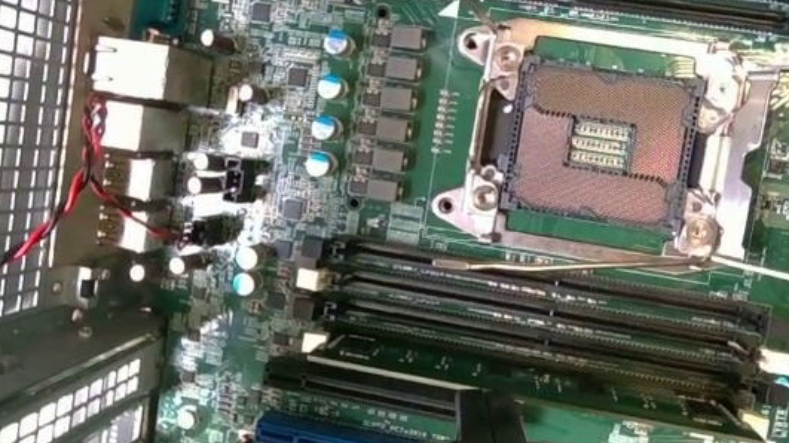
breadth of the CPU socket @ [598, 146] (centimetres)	5.8
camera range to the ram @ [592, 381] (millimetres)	192
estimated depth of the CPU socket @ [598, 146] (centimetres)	19.5
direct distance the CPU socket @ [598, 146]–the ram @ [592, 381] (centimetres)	7.8
